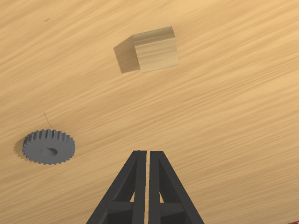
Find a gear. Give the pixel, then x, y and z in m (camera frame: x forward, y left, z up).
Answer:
(48, 140), at (0.231, 0.080, -0.023)

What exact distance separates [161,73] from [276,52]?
8.2 cm

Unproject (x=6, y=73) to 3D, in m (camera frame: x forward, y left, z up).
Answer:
(0.186, 0.091, 0.025)

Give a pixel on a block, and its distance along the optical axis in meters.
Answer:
(156, 49), 0.173 meters

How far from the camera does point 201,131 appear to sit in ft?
0.872

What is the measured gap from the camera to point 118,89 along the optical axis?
21.0 cm

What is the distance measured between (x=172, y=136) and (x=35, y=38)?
14.6 cm

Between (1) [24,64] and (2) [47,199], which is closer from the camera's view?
(1) [24,64]

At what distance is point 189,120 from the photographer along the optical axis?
0.250 metres

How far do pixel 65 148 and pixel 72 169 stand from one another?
0.052m

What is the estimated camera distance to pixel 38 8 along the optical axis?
15.6cm

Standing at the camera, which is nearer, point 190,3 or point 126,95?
point 190,3

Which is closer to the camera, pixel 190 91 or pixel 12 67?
pixel 12 67

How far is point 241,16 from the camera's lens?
0.177 metres

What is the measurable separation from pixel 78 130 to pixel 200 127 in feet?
0.350

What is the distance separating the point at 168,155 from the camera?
0.952ft

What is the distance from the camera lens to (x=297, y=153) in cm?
32.4

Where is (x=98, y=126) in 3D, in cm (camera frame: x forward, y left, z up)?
(23.9, 4.2, -1.2)

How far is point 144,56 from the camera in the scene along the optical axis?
0.575 ft
